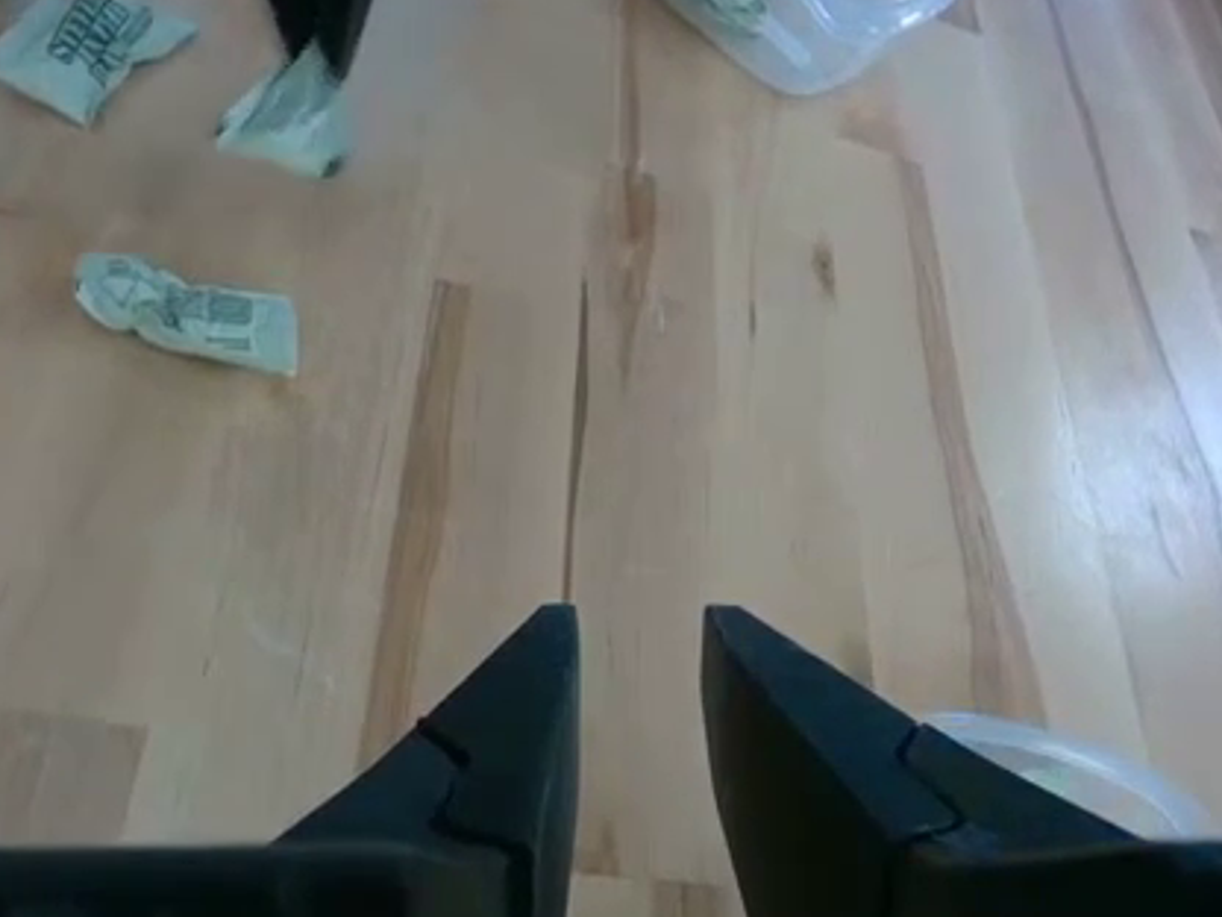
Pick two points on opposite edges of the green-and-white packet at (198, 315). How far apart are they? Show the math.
True size ≈ 5.2 cm
Endpoints: (78, 284), (297, 342)
Size in pixels = √((297 − 78)² + (342 − 284)²) = 227 px
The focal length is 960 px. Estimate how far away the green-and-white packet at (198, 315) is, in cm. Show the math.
Depth = focal length × true size / size in pixels = 960 × 5.2 / 227 = 22.0 cm
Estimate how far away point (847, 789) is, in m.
0.068
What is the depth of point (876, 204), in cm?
34.4
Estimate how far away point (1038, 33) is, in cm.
43.4
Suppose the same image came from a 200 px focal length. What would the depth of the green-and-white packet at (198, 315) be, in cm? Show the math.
Depth = focal length × true size / size in pixels = 200 × 5.2 / 227 = 4.6 cm
